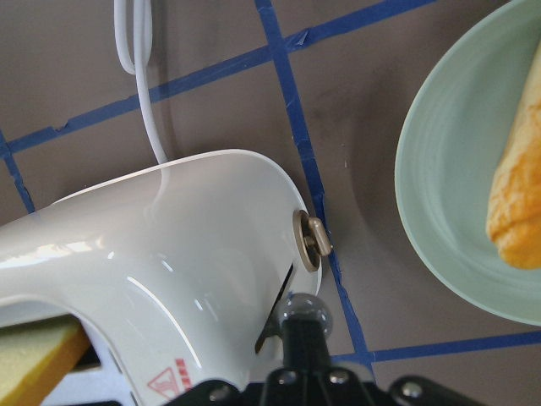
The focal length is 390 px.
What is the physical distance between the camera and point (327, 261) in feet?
0.960

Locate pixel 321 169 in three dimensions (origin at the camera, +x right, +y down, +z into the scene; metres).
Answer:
(0.032, -0.021, 0.273)

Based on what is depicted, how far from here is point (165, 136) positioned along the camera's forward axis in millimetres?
291

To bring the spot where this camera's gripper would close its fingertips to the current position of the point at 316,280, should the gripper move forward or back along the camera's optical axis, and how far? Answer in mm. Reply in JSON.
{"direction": "forward", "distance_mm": 103}

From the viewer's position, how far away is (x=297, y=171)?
27.7 cm

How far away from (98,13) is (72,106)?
0.073 m

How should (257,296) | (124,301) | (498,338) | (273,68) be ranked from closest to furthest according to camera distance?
(124,301), (257,296), (273,68), (498,338)

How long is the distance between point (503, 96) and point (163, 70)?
22.1 centimetres

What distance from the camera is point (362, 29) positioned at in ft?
0.791

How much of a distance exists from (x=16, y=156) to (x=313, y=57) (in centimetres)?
25.9

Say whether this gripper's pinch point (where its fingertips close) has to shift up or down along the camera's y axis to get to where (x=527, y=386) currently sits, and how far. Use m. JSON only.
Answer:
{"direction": "down", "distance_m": 0.078}

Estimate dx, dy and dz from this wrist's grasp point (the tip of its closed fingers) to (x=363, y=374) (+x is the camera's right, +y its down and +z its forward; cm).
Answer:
(6.0, 8.0, 15.4)

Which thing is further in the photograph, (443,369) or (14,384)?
(443,369)

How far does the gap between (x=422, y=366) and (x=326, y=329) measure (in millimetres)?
186

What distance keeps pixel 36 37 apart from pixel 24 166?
0.106 metres

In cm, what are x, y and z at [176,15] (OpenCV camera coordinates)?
(-6.7, -12.4, 26.3)

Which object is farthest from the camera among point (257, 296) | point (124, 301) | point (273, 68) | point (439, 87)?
point (273, 68)

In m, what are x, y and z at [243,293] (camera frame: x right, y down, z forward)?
(-0.012, 0.037, 0.154)

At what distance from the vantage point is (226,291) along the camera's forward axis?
14.8 centimetres

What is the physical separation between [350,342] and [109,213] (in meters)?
0.222

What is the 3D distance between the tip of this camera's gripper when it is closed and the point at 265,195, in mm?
89

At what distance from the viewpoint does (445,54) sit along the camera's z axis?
0.235 m

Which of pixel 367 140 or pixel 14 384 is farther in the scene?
pixel 367 140

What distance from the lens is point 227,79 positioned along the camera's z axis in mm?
268

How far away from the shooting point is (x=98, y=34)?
27.9 centimetres

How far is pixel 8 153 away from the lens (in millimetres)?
328

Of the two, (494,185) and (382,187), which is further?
(382,187)
